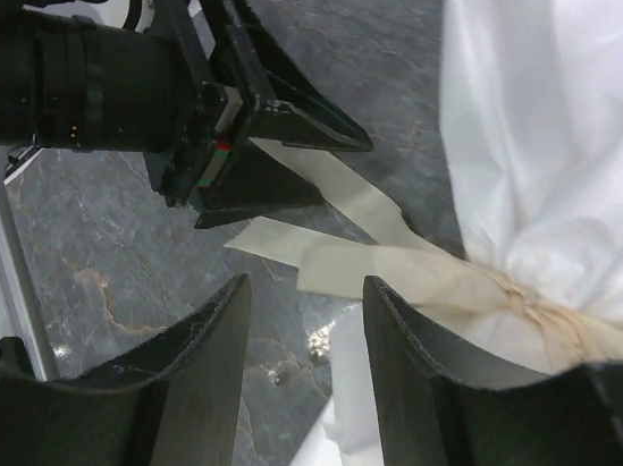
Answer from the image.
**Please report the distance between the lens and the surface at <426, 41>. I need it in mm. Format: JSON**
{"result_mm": 282}

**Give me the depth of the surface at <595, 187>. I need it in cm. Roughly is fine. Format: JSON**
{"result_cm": 17}

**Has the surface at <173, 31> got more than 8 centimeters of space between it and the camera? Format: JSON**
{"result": true}

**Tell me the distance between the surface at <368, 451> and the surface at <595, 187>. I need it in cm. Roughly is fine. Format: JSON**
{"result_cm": 14}

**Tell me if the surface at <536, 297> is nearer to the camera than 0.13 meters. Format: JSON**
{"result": false}

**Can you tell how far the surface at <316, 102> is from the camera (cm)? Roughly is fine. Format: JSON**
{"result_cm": 23}

